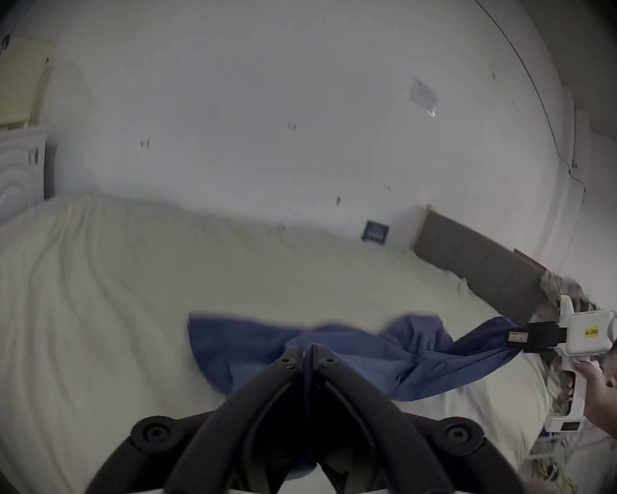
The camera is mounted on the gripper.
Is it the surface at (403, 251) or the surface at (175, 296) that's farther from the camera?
The surface at (403, 251)

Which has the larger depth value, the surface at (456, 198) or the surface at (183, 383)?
The surface at (456, 198)

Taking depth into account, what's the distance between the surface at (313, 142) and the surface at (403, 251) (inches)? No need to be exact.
31 in

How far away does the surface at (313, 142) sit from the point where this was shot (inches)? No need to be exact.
36 in

